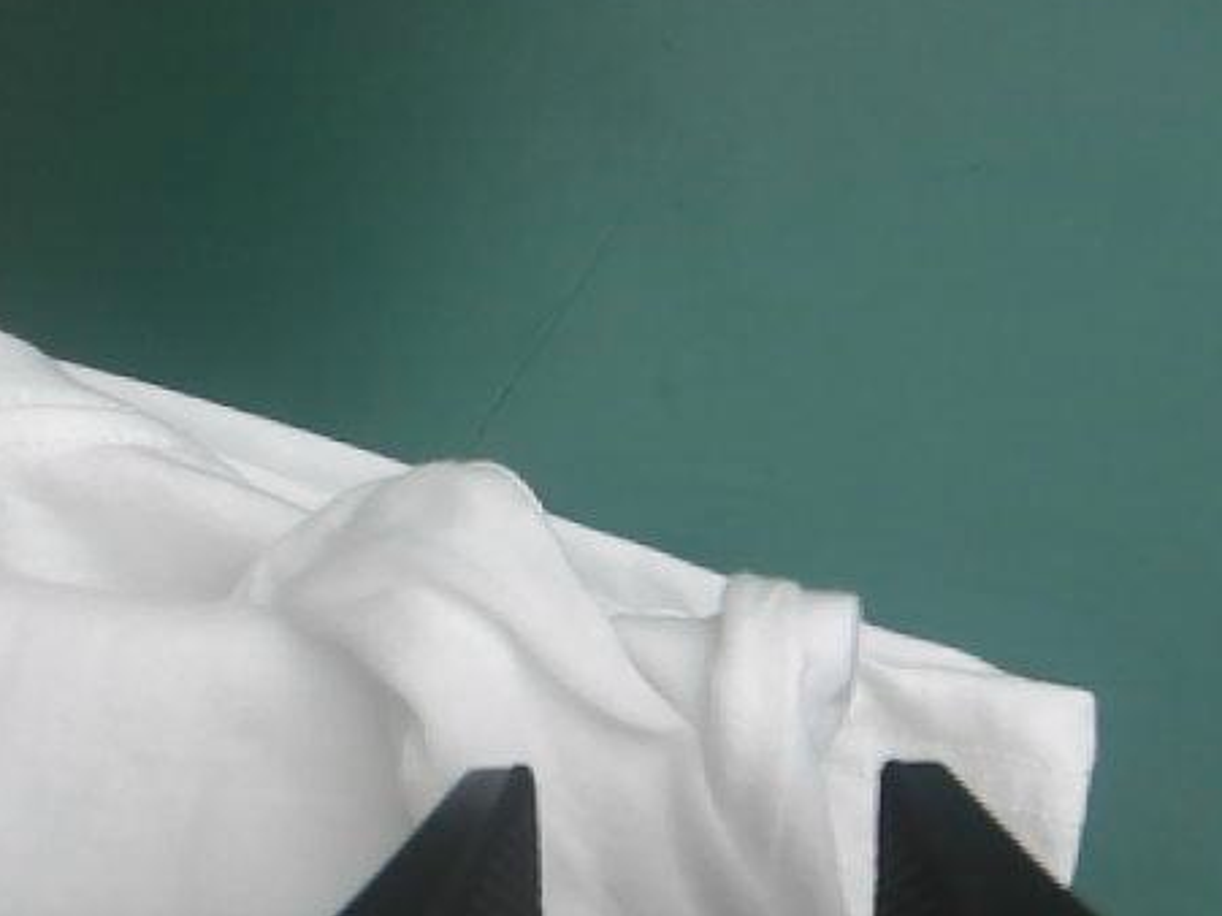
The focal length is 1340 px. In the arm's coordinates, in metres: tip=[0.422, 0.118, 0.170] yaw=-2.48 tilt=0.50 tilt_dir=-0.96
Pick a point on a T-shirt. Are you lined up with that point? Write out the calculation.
T-shirt: at (131, 570)
Spot straight below the gripper: (690, 843)
Error right in the picture ≈ -0.076 m
Error up in the picture ≈ 0.030 m
Picture right, in the arm's axes = (cos(yaw), sin(yaw)) = (cos(-2.48), sin(-2.48)) = (-0.789, -0.614)
Picture up, in the arm's axes = (-sin(yaw), cos(yaw)) = (0.614, -0.789)
Move = error right · picture right + error up · picture up = -0.076 · (-0.789, -0.614) + 0.030 · (0.614, -0.789) = (0.078, 0.023) m
Goal = tip + move = (0.422, 0.118) + (0.078, 0.023) = (0.500, 0.141) m
Length of the move = √(0.078² + 0.023²) = 0.081 m
Lined up (within 0.02 m)? 0.081 ≥ 0.02, so no
